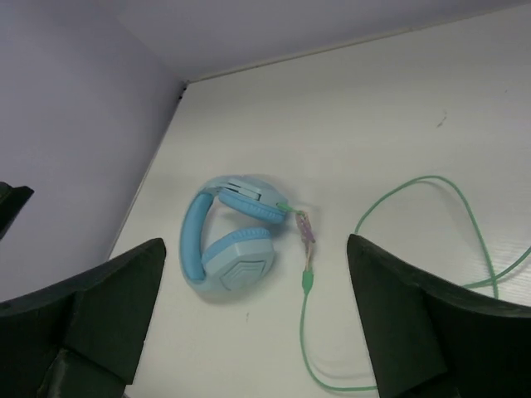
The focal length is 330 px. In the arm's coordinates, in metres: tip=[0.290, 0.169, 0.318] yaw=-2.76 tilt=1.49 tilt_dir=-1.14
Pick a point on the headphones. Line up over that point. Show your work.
Headphones: at (238, 259)
Going straight down, the gripper lands at: (411, 345)
Gap right in the image: about -0.167 m
Gap up in the image: about 0.108 m
Image right, in the arm's axes = (cos(yaw), sin(yaw)) = (cos(-2.76), sin(-2.76)) = (-0.928, -0.372)
Image up, in the arm's axes = (-sin(yaw), cos(yaw)) = (0.372, -0.928)
Move = gap right * image right + gap up * image up = -0.167 * (-0.928, -0.372) + 0.108 * (0.372, -0.928) = (0.195, -0.038) m
New position = tip + move = (0.290, 0.169) + (0.195, -0.038) = (0.485, 0.131) m
Length of the move = sqrt(0.195^2 + (-0.038)^2) = 0.199 m
Lined up before the move (within 0.02 m)? 0.199 >= 0.02, so no
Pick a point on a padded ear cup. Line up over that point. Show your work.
Padded ear cup: at (242, 203)
Going straight down, the gripper lands at: (411, 345)
Gap right in the image: about -0.161 m
Gap up in the image: about 0.190 m
Image right, in the arm's axes = (cos(yaw), sin(yaw)) = (cos(-2.76), sin(-2.76)) = (-0.928, -0.372)
Image up, in the arm's axes = (-sin(yaw), cos(yaw)) = (0.372, -0.928)
Move = gap right * image right + gap up * image up = -0.161 * (-0.928, -0.372) + 0.190 * (0.372, -0.928) = (0.220, -0.116) m
New position = tip + move = (0.290, 0.169) + (0.220, -0.116) = (0.510, 0.053) m
Length of the move = sqrt(0.220^2 + (-0.116)^2) = 0.249 m
Lined up before the move (within 0.02 m)? 0.249 >= 0.02, so no
